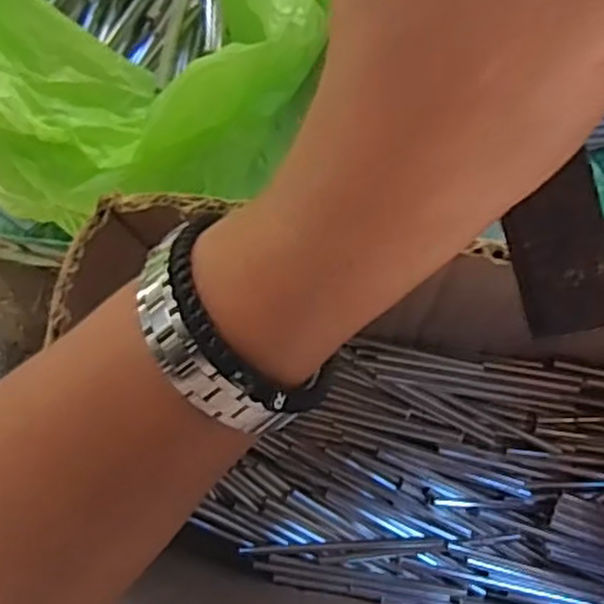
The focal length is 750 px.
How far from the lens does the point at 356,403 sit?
479mm

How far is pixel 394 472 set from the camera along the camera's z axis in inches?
18.58

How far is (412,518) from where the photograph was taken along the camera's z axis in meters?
0.46

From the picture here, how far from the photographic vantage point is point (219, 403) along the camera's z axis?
183 mm

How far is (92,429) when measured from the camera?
190 mm

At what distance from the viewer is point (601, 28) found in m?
0.14

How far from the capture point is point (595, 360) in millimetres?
474

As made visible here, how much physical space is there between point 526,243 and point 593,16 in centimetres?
7.0

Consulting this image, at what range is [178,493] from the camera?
21.1 cm

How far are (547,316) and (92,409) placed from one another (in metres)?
0.12

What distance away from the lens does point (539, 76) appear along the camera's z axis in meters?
0.14

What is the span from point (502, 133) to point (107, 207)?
18.6cm

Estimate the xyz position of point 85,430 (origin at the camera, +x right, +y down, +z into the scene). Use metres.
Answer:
(-0.057, 0.034, 0.190)

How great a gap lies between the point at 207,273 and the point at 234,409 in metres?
0.03

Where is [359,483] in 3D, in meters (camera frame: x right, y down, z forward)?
(0.037, 0.118, 0.470)

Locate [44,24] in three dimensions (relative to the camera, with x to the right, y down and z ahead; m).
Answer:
(-0.108, -0.110, 0.339)
